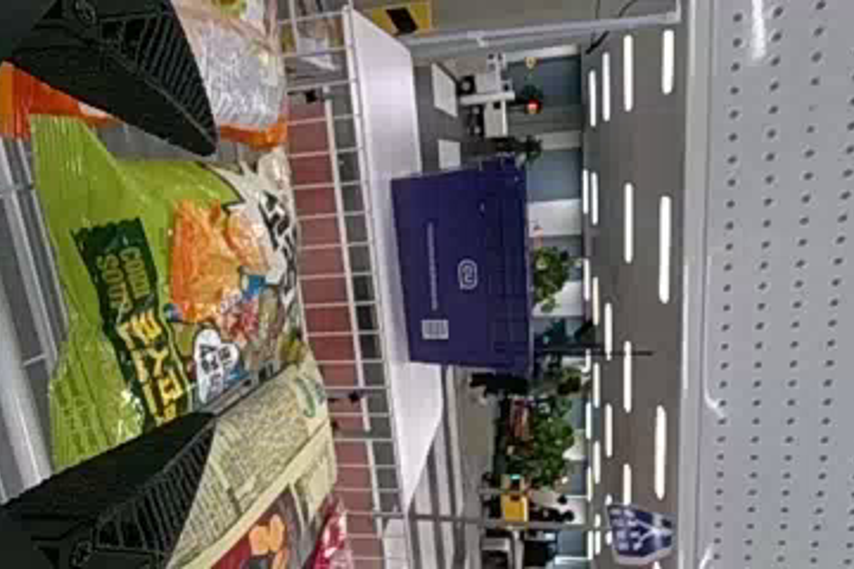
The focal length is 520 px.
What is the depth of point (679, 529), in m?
0.439
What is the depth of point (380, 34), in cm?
128.0
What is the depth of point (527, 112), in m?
10.053
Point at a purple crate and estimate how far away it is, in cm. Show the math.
Position in the image: (459, 207)
Opposite edges: (458, 170), (467, 365)
Size in the image = sqrt((467 - 458)**2 + (365 - 170)**2) = 195 px
True size ~ 50.2 cm
Depth = focal length * true size / size in the image = 520 * 50.2 / 195 = 133.9 cm
